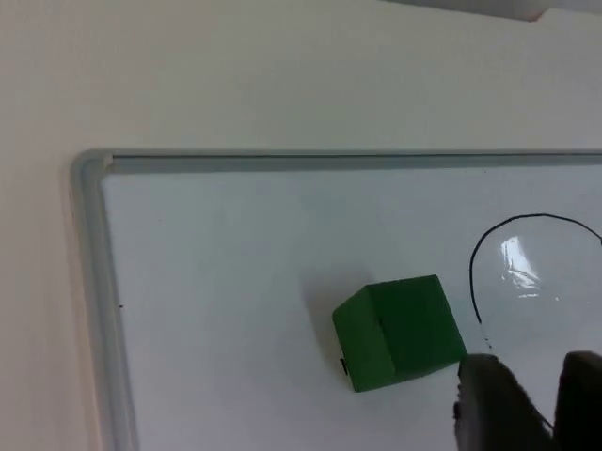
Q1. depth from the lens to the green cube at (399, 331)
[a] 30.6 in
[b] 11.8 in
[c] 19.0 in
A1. [b] 11.8 in

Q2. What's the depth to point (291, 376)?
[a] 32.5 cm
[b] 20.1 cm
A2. [a] 32.5 cm

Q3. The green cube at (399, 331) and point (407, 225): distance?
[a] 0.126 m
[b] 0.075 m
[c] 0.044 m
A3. [a] 0.126 m

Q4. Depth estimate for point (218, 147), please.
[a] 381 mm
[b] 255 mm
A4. [a] 381 mm

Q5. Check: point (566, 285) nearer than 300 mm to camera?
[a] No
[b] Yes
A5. [a] No

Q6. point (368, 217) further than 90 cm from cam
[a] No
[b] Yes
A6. [a] No

